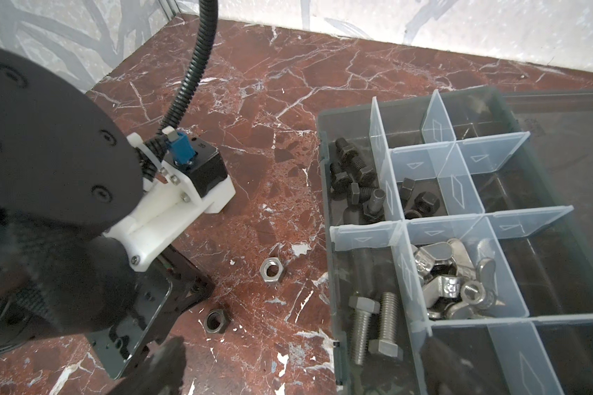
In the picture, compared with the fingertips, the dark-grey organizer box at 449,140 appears higher.
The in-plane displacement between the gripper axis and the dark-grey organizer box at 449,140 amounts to 15.1 centimeters right and 4.1 centimeters up.
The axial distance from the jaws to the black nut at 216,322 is 10.8 centimeters.
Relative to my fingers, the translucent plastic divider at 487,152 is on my right.
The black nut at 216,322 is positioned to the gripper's left.
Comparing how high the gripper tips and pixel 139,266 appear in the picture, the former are lower.
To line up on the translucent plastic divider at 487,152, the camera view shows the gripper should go up.
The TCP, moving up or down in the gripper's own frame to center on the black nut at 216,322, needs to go 11.3 centimeters down.
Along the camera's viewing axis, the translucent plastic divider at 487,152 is 23.7 centimeters out.
